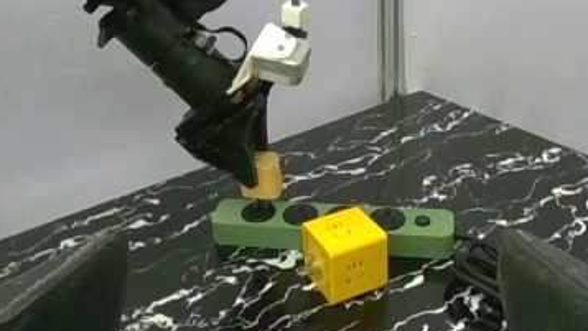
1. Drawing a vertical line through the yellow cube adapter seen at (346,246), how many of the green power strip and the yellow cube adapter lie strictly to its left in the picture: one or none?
one
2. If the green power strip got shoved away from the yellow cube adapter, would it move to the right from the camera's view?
no
